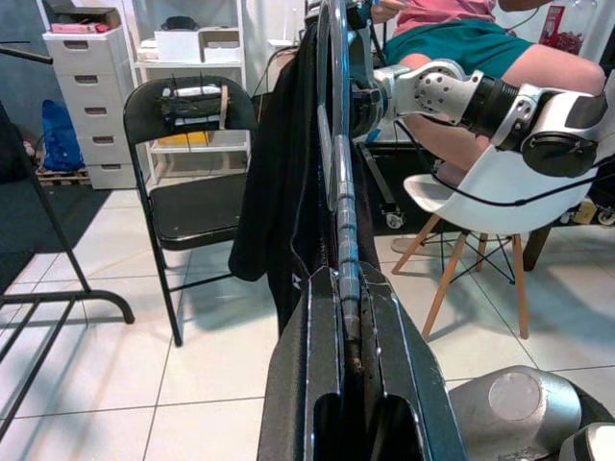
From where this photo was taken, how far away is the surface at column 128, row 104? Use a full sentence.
In camera coordinates, the surface at column 128, row 104 has a depth of 1.128m.
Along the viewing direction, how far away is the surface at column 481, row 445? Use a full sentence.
The distance from the camera to the surface at column 481, row 445 comes out to 0.350m.
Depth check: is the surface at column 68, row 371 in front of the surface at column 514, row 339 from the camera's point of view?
yep
